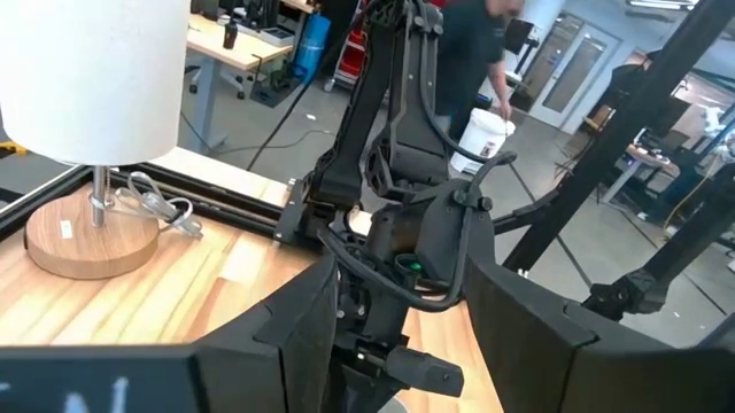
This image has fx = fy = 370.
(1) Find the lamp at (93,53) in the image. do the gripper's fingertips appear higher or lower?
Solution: The gripper's fingertips are lower in the image.
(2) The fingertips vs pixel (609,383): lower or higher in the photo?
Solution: The fingertips are higher in the photo.
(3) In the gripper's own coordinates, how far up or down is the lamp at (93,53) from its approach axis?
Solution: It's 0.074m up.
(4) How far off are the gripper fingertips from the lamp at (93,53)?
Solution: 0.364m from the fingertips.
